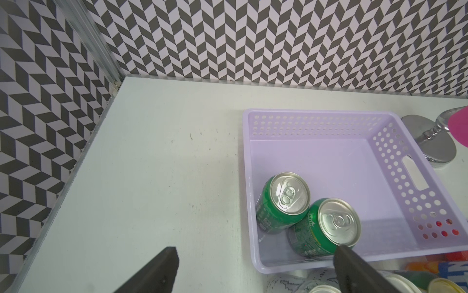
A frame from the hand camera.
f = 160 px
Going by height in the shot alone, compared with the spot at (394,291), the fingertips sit higher.
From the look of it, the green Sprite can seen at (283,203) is 0.204 m from the camera.
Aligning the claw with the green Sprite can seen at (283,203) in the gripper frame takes 0.046 m right and 0.053 m down.
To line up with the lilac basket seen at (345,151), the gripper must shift right.
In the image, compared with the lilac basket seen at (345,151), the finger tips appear lower.
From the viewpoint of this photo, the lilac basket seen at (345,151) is 0.394 m away.
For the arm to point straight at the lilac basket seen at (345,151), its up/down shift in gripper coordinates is 0.080 m down.
